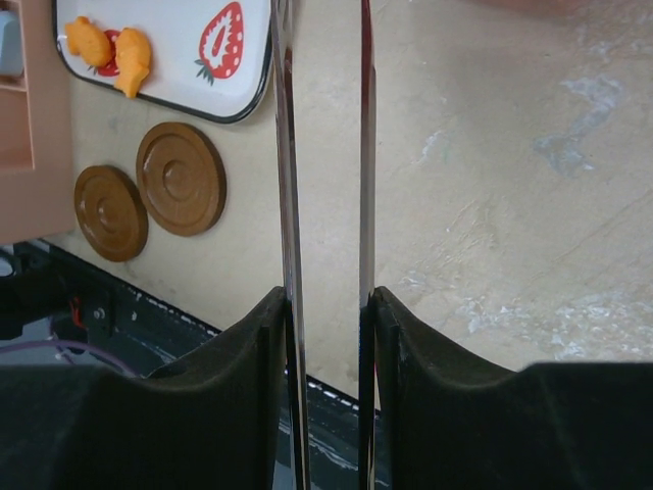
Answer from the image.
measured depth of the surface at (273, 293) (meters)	0.133
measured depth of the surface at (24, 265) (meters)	0.551
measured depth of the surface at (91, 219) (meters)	0.462
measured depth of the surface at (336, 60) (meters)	0.297
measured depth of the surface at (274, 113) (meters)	0.330
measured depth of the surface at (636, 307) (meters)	0.251
